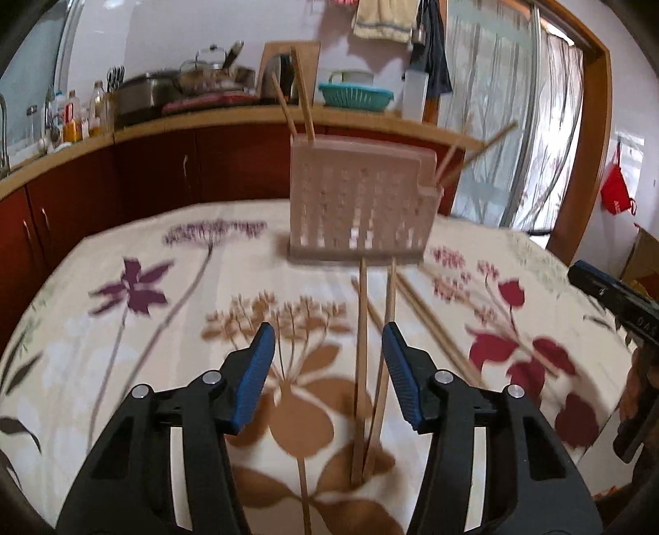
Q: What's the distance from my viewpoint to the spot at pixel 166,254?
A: 30.2 centimeters.
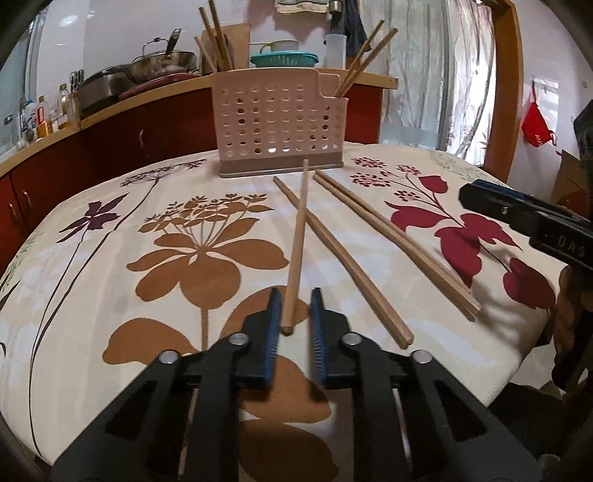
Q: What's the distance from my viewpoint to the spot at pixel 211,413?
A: 4.5 centimeters.
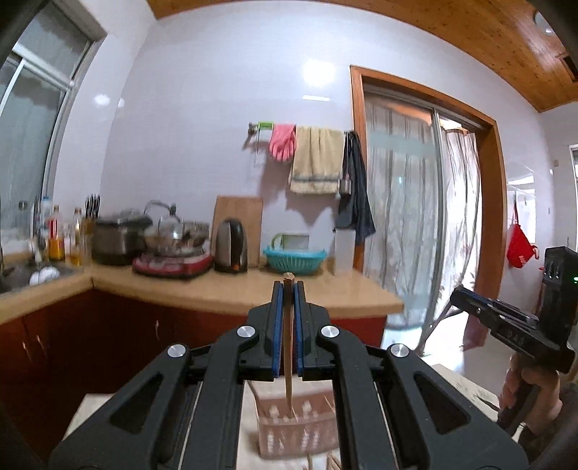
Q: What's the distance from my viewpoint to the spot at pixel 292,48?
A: 114.6 centimeters.
